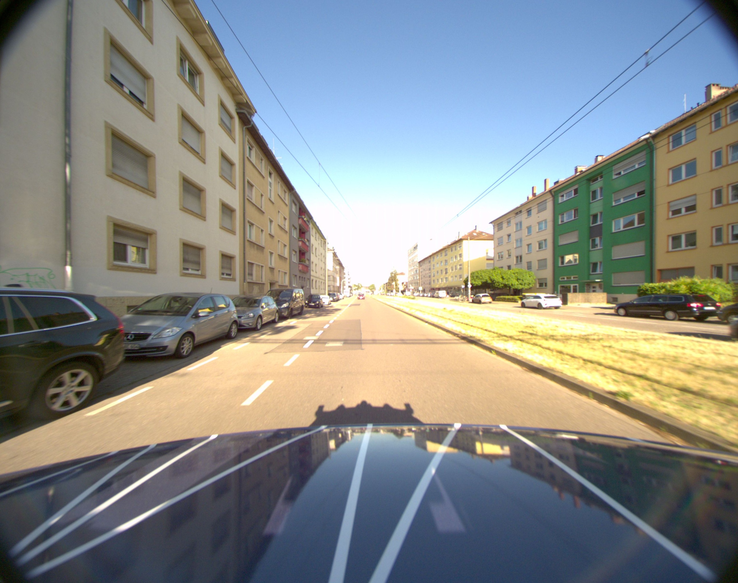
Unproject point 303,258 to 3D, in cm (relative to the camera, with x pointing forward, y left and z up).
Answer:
(3694, 960, 503)

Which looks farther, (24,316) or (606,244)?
(606,244)

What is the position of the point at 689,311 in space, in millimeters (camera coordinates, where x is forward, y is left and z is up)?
(13639, -16789, -905)

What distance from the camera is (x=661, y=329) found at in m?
10.9

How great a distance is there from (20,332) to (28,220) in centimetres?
615

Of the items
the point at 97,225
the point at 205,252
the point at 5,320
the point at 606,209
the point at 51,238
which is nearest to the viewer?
the point at 5,320

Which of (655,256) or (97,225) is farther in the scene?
(655,256)

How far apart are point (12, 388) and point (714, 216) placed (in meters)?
34.8

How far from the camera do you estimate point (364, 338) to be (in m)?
9.31

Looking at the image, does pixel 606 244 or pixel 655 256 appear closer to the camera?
pixel 655 256

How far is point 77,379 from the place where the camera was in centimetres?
359

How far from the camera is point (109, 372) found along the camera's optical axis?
4052 millimetres

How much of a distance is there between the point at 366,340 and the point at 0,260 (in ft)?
30.7

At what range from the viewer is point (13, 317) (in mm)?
3143

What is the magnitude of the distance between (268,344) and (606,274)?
35.0 meters

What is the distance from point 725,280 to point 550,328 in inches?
843

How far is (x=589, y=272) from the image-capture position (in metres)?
30.5

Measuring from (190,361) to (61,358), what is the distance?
3.44 metres

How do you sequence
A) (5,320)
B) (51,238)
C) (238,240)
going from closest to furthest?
1. (5,320)
2. (51,238)
3. (238,240)

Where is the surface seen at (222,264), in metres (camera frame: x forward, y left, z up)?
(16.19, 9.23, 1.89)

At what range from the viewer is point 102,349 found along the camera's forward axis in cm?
401

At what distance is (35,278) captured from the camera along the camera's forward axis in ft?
22.2

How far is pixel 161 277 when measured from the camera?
11040mm
